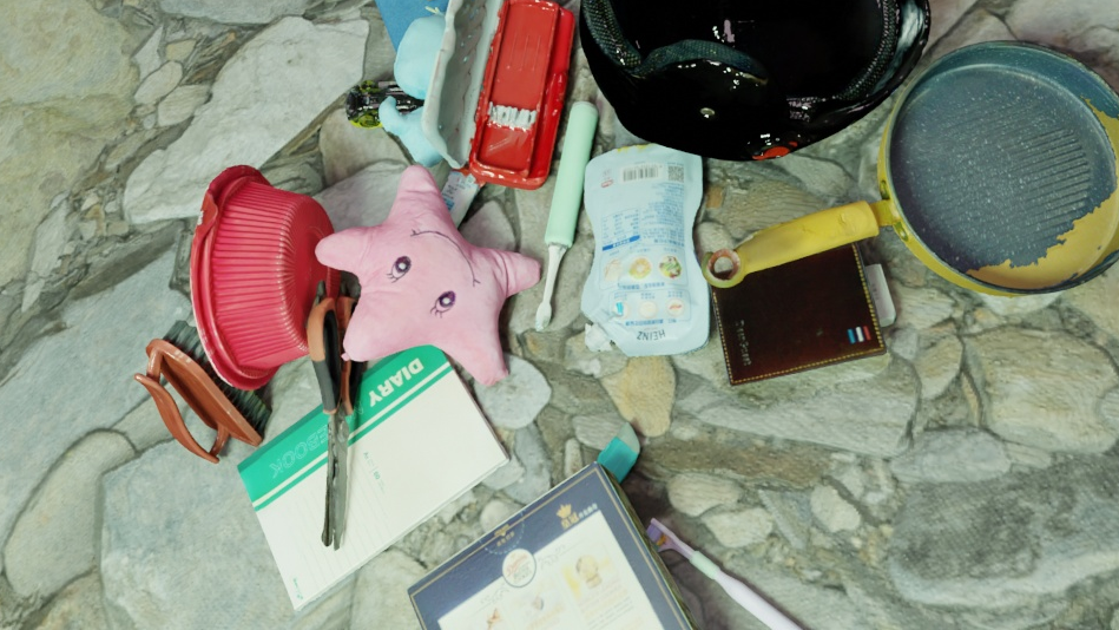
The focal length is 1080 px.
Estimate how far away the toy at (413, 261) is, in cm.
92.2
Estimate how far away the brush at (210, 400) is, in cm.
91.5
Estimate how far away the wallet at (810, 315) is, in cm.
83.9
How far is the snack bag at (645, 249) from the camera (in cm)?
92.0
